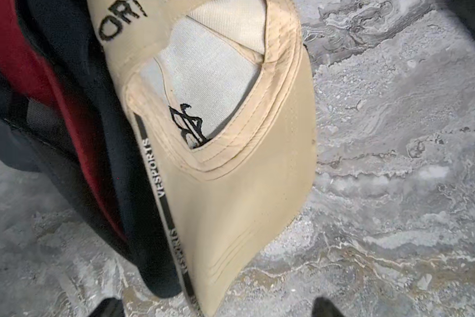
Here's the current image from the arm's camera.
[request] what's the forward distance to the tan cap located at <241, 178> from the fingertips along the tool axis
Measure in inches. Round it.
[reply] The tan cap located at <241, 178>: 5 inches.
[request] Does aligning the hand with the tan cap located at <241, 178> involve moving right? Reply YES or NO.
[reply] YES
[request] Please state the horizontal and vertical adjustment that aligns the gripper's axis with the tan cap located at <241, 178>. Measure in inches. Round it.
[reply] Move 1 inch to the right and 1 inch down.
